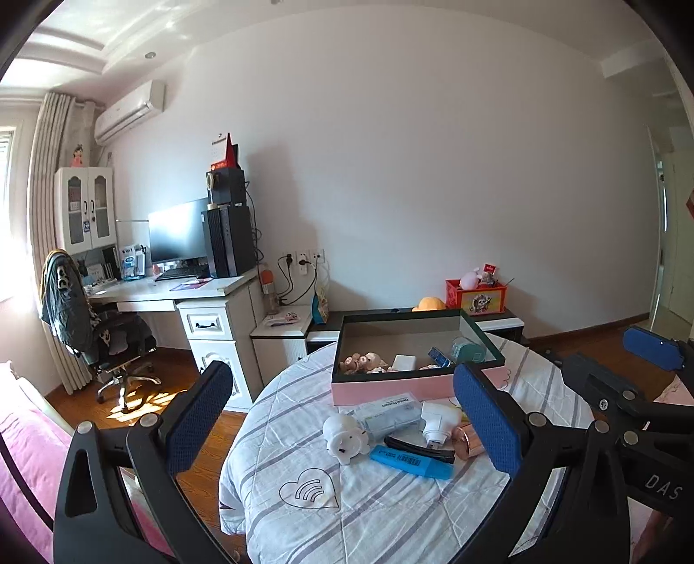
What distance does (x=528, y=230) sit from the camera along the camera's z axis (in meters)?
1.386

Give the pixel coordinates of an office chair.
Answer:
(100,339)

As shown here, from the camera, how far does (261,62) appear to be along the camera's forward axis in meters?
1.257

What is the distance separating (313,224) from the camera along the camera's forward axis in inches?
59.59

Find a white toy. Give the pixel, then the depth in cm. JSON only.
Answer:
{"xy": [346, 437], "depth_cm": 27.1}

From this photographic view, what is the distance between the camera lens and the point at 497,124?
124.4 cm

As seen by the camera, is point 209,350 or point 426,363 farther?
point 209,350

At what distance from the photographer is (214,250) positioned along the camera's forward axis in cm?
124.3

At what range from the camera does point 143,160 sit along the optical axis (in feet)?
4.872

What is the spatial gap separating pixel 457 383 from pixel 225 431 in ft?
4.631

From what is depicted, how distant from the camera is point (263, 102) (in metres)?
1.341

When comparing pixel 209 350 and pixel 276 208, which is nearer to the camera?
pixel 209 350

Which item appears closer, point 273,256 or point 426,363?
point 426,363

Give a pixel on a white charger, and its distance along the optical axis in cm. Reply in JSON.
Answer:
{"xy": [404, 361], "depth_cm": 44.3}

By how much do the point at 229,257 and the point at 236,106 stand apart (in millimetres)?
1025

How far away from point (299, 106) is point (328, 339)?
1358 mm

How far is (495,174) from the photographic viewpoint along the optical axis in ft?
4.370

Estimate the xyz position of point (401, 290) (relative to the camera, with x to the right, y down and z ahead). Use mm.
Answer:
(359, 31, 1561)

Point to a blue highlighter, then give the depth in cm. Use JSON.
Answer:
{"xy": [410, 462], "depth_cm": 24.8}

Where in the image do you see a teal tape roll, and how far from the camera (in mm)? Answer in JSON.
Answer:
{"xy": [466, 350], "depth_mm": 414}

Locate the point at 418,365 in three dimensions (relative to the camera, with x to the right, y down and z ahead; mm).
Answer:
(143, 146, 458)

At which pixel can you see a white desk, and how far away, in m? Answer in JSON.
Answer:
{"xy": [195, 295], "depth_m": 1.104}

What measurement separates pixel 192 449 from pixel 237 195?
145.3cm
